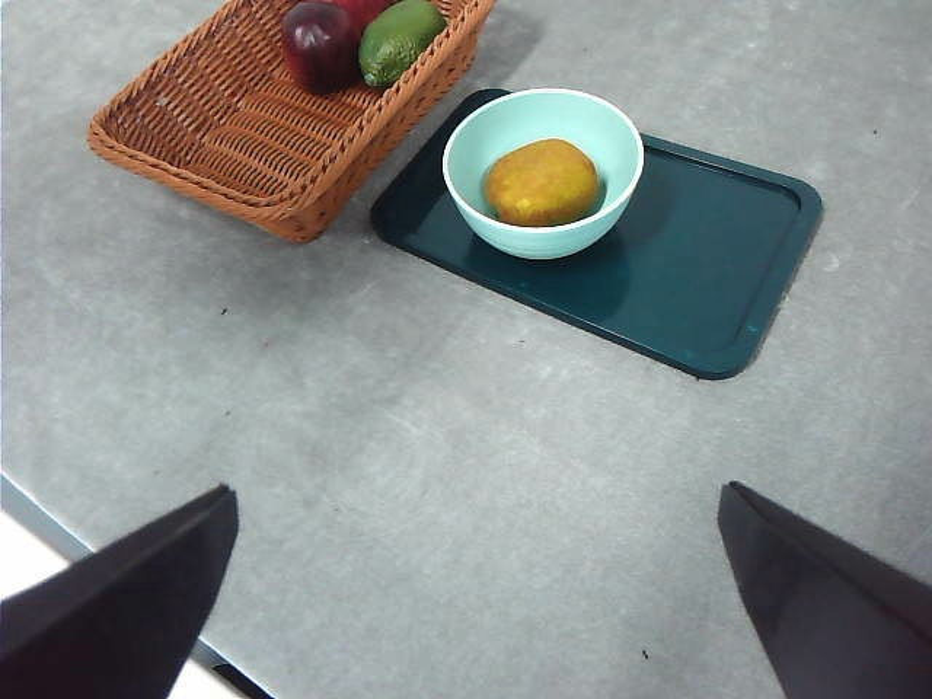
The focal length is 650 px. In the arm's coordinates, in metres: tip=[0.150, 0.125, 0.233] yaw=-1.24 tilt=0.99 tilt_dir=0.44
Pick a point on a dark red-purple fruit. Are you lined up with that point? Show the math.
Dark red-purple fruit: pixel (321, 41)
Where the gripper would land if it went straight down: (554, 682)
Offset right in the image ~ -0.138 m
Offset up in the image ~ 0.407 m
Image right, in the arm's axes = (cos(yaw), sin(yaw)) = (cos(-1.24), sin(-1.24)) = (0.325, -0.946)
Image up, in the arm's axes = (-sin(yaw), cos(yaw)) = (0.946, 0.325)
Move = offset right * image right + offset up * image up = -0.138 * (0.325, -0.946) + 0.407 * (0.946, 0.325) = (0.340, 0.263) m
Goal = tip + move = (0.150, 0.125) + (0.340, 0.263) = (0.490, 0.388) m
Distance to move = sqrt(0.340**2 + 0.263**2) = 0.430 m
Lined up (within 0.02 m)? 0.430 >= 0.02, so no
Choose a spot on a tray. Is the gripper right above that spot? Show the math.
Tray: pixel (701, 277)
Where the gripper would land if it went straight down: (554, 682)
Offset right in the image ~ 0.103 m
Offset up in the image ~ 0.220 m
Image right, in the arm's axes = (cos(yaw), sin(yaw)) = (cos(-1.24), sin(-1.24)) = (0.325, -0.946)
Image up, in the arm's axes = (-sin(yaw), cos(yaw)) = (0.946, 0.325)
Move = offset right * image right + offset up * image up = 0.103 * (0.325, -0.946) + 0.220 * (0.946, 0.325) = (0.242, -0.026) m
Goal = tip + move = (0.150, 0.125) + (0.242, -0.026) = (0.392, 0.099) m
Distance to move = sqrt(0.242**2 + (-0.026)**2) = 0.243 m
Lined up (within 0.02 m)? 0.243 >= 0.02, so no
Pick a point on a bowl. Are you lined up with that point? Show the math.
Bowl: pixel (476, 144)
Where the gripper would land if it went straight down: (554, 682)
Offset right in the image ~ -0.028 m
Offset up in the image ~ 0.309 m
Image right, in the arm's axes = (cos(yaw), sin(yaw)) = (cos(-1.24), sin(-1.24)) = (0.325, -0.946)
Image up, in the arm's axes = (-sin(yaw), cos(yaw)) = (0.946, 0.325)
Move = offset right * image right + offset up * image up = -0.028 * (0.325, -0.946) + 0.309 * (0.946, 0.325) = (0.283, 0.127) m
Goal = tip + move = (0.150, 0.125) + (0.283, 0.127) = (0.433, 0.252) m
Distance to move = sqrt(0.283**2 + 0.127**2) = 0.310 m
Lined up (within 0.02 m)? 0.310 >= 0.02, so no
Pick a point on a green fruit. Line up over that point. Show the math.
Green fruit: pixel (399, 41)
Where the gripper would land if it went straight down: (554, 682)
Offset right in the image ~ -0.081 m
Offset up in the image ~ 0.404 m
Image right, in the arm's axes = (cos(yaw), sin(yaw)) = (cos(-1.24), sin(-1.24)) = (0.325, -0.946)
Image up, in the arm's axes = (-sin(yaw), cos(yaw)) = (0.946, 0.325)
Move = offset right * image right + offset up * image up = -0.081 * (0.325, -0.946) + 0.404 * (0.946, 0.325) = (0.356, 0.208) m
Goal = tip + move = (0.150, 0.125) + (0.356, 0.208) = (0.506, 0.333) m
Distance to move = sqrt(0.356**2 + 0.208**2) = 0.412 m
Lined up before moving (within 0.02 m)? 0.412 >= 0.02, so no
